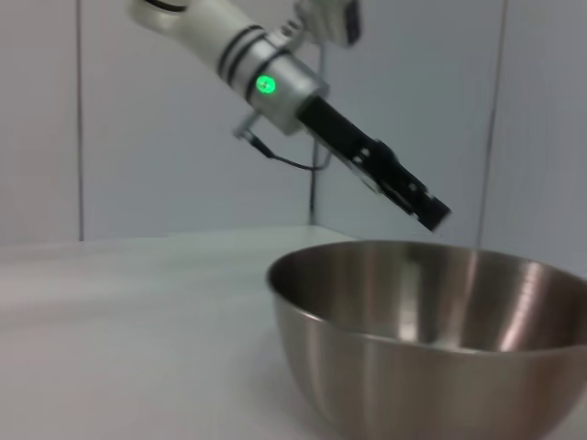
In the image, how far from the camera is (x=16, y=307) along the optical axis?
1.874 ft

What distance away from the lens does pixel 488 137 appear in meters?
0.694

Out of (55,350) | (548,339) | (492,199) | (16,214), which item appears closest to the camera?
(548,339)

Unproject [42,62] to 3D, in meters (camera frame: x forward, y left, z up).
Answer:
(0.788, 0.361, 0.223)

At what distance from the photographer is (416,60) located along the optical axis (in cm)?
79.7

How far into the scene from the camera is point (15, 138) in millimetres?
792

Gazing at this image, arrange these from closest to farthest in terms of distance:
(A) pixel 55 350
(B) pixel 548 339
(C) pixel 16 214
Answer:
(B) pixel 548 339 → (A) pixel 55 350 → (C) pixel 16 214

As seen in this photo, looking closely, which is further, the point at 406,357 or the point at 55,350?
the point at 55,350

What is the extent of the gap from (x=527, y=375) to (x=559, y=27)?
0.462 m

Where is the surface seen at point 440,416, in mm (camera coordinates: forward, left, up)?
(294, -74, -103)

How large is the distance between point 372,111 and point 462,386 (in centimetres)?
65.9

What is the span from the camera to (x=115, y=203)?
2.869 ft

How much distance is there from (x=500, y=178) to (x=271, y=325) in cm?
34.3

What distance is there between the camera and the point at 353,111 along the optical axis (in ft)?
3.066

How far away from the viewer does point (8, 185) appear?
0.801 metres

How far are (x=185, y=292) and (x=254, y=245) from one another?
254mm

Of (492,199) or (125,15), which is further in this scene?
(125,15)

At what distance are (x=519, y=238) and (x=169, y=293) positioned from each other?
41.2 cm

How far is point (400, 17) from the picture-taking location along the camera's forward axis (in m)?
0.825

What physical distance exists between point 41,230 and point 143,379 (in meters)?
0.496

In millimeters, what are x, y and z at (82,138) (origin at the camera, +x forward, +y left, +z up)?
(832, 323, 123)

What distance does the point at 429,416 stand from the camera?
296mm
